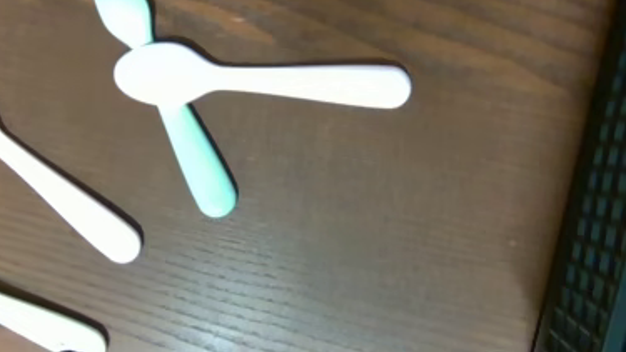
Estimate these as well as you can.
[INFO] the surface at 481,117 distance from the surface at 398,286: 4.1 inches
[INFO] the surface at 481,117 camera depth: 11.8 inches
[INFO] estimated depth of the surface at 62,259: 11.9 inches
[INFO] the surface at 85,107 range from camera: 11.7 inches
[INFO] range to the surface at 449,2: 11.7 inches
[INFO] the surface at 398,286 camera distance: 12.0 inches
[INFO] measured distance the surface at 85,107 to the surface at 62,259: 3.5 inches
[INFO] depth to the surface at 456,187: 11.9 inches
